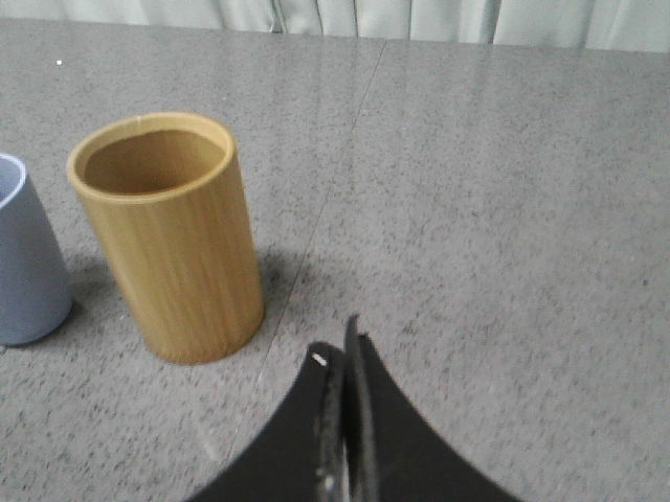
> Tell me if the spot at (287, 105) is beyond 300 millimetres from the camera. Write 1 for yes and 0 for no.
1
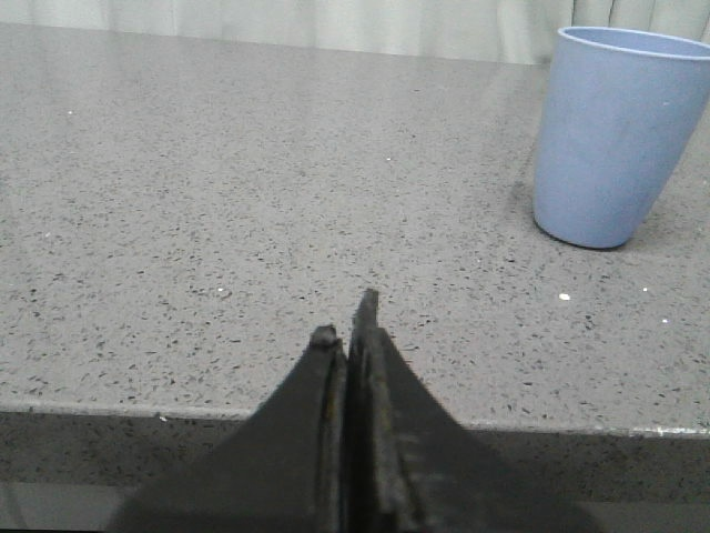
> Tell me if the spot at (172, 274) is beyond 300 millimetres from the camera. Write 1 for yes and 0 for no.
0
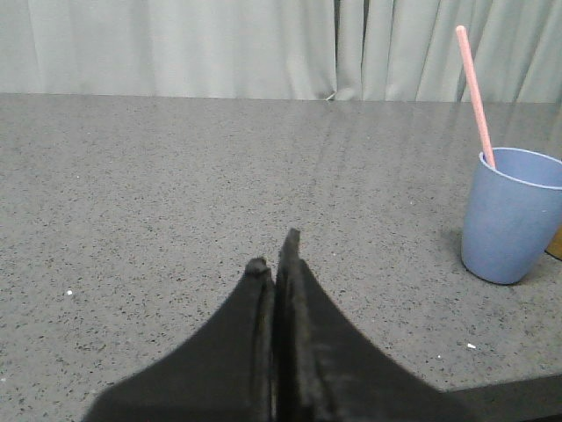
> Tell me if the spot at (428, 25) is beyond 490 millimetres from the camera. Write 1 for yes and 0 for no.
1
